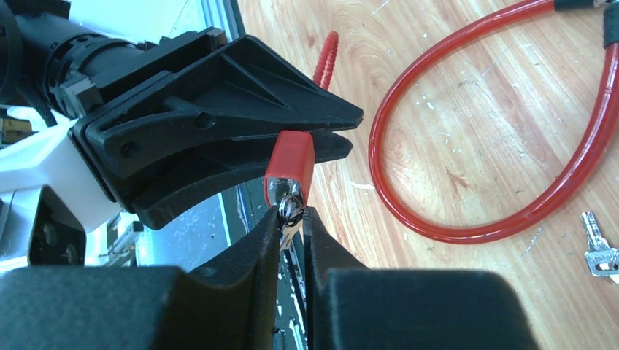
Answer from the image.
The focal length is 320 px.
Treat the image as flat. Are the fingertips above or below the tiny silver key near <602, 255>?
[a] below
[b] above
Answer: b
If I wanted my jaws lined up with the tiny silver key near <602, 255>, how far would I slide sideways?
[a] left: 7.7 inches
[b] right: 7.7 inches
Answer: b
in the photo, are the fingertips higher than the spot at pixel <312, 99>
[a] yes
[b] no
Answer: b
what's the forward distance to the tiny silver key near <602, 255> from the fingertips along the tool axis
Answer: 0.3 inches
